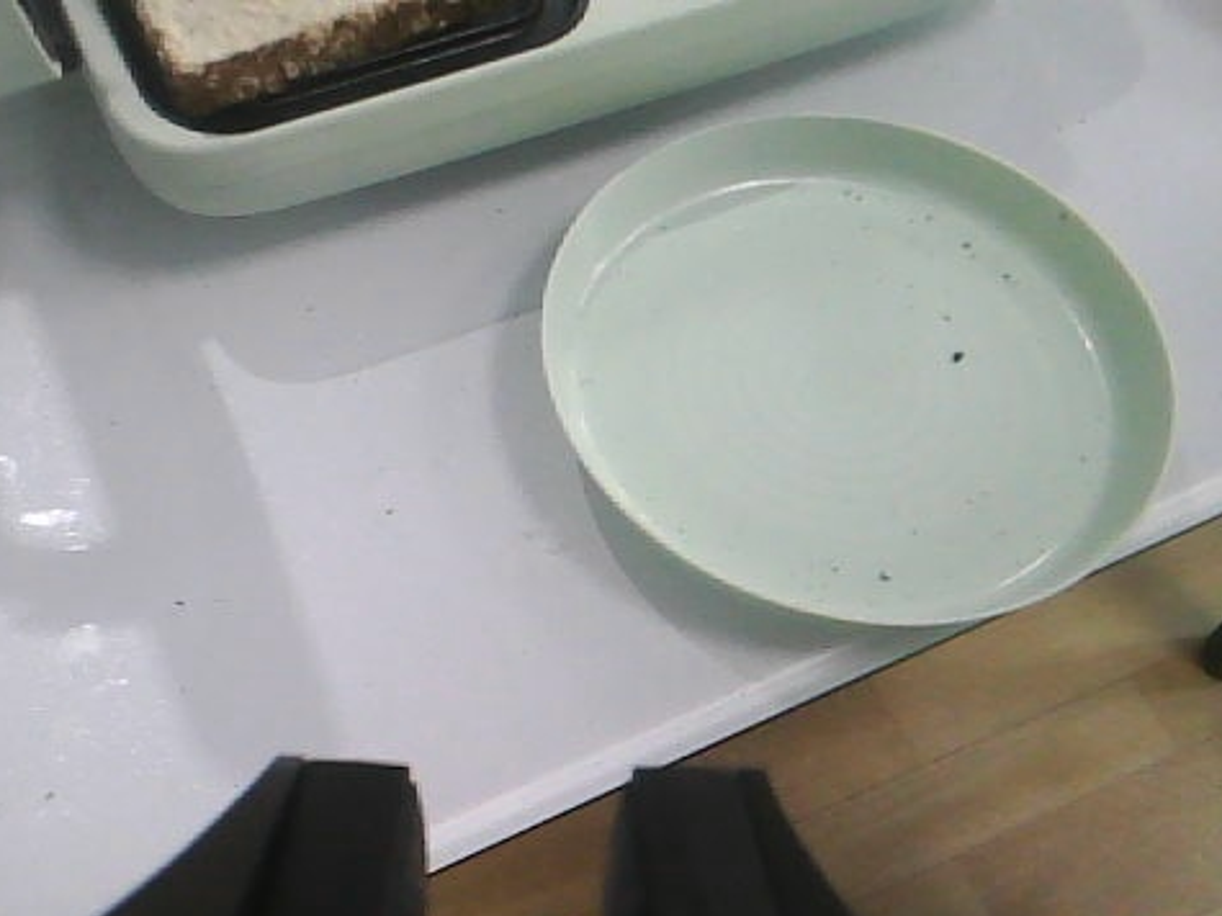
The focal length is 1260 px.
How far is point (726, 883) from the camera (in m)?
0.095
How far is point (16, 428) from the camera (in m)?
0.367
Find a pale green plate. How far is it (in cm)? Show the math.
Position in the image: (857, 366)
Edges: (546, 308), (1169, 433)
Size in pixels = √((1169 - 546)² + (433 - 308)²) = 635 px
True size ≈ 18.1 cm
Depth = focal length × true size / size in pixels = 1260 × 18.1 / 635 = 35.9 cm
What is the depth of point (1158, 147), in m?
0.438
